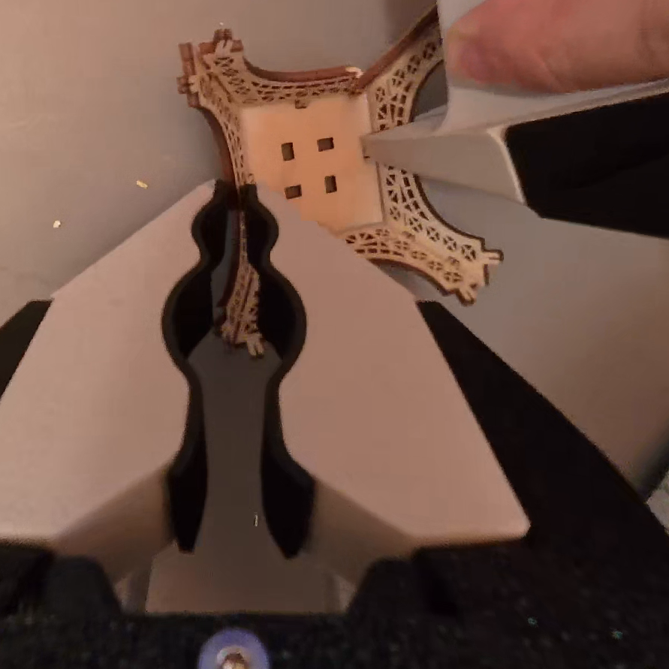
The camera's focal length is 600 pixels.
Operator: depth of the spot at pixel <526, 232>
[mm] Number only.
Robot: 196
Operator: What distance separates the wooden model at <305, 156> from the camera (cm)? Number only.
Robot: 15.3
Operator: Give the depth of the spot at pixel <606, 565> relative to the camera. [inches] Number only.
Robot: 2.8
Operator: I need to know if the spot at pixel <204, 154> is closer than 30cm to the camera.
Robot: yes
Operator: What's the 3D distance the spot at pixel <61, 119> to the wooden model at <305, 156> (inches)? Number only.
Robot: 2.4
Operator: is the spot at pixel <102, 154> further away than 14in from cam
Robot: no
